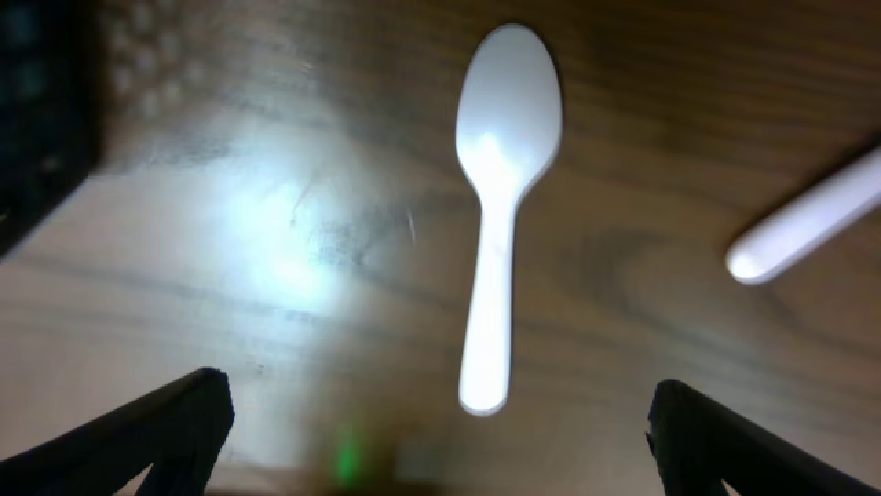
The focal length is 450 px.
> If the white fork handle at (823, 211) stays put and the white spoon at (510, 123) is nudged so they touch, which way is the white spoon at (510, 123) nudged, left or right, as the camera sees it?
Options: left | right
right
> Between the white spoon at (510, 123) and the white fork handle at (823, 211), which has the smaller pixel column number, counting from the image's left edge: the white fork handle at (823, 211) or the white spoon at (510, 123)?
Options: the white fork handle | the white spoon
the white spoon
